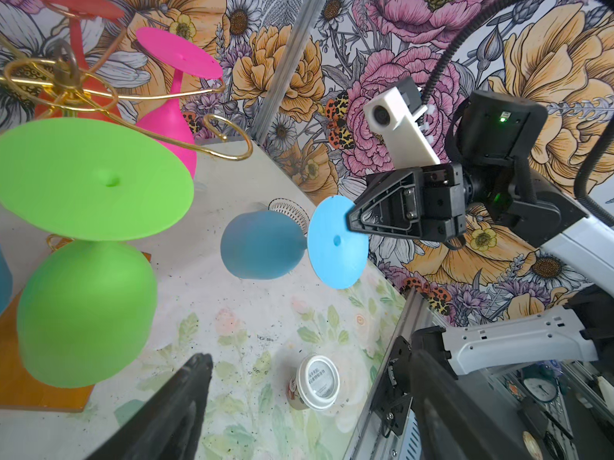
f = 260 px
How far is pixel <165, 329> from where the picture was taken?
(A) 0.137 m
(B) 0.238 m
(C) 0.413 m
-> C
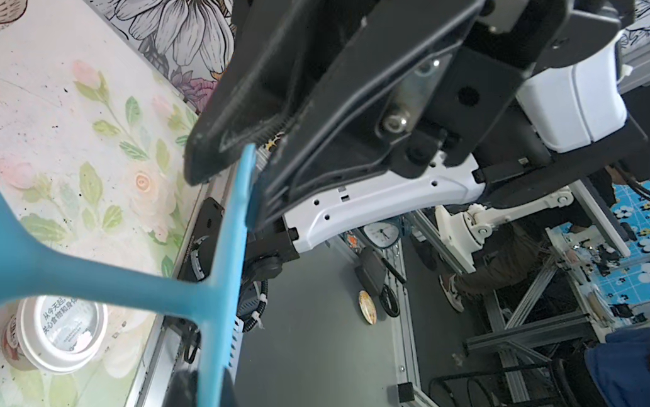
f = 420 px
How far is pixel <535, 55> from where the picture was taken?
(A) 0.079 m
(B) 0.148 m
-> B
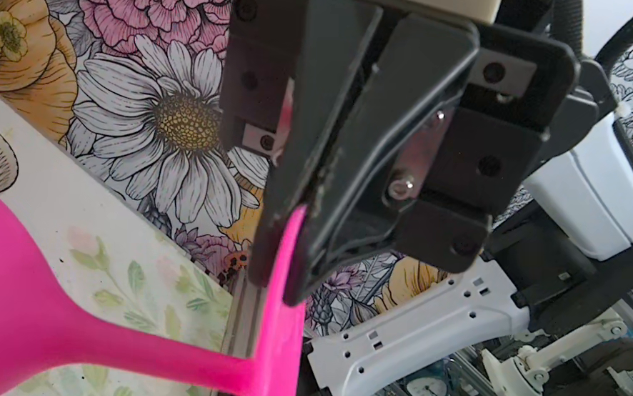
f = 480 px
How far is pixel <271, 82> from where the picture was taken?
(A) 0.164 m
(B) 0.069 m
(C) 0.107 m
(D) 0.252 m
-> A
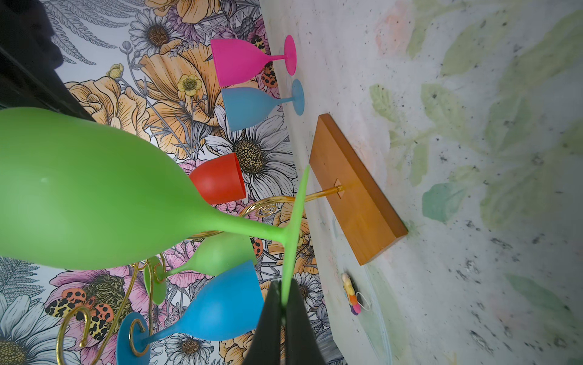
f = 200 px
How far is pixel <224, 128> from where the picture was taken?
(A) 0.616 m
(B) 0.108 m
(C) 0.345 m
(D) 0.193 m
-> A
